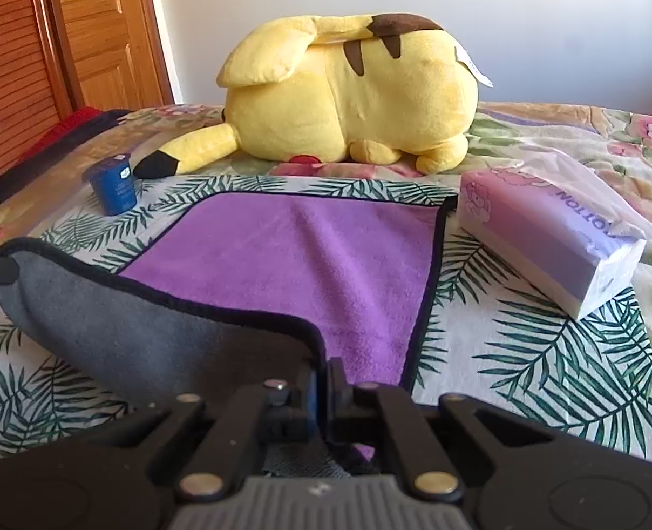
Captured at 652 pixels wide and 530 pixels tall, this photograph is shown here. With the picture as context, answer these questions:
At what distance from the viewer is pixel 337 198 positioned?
412 mm

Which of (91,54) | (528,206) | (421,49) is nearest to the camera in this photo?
(528,206)

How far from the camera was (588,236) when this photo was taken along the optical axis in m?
0.23

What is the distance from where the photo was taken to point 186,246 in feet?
1.22

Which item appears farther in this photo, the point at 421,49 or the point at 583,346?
the point at 421,49

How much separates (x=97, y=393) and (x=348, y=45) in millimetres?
516

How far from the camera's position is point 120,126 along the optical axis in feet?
2.57

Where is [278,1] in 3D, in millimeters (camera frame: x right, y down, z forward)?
(-188, -1062, 1351)

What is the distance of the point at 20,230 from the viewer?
0.49 metres

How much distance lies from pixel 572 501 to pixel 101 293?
208 mm

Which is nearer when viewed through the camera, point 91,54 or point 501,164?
point 501,164

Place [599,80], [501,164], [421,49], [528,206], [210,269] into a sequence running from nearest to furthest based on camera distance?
[528,206] < [210,269] < [421,49] < [501,164] < [599,80]

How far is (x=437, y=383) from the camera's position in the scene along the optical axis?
8.80 inches

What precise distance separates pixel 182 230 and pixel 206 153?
199 mm

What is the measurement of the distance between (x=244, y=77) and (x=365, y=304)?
384 millimetres

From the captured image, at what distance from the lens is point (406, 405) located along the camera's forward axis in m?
0.08

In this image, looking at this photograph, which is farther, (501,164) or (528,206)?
(501,164)

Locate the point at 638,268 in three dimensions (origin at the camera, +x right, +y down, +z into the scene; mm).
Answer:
(302, 1, 299)

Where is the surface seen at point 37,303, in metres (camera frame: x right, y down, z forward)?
(-0.173, 0.023, 0.194)

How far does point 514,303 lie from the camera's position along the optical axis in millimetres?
269

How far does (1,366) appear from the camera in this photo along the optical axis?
253 mm

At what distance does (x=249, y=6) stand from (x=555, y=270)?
1648 mm

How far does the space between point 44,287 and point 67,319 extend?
0.094 feet
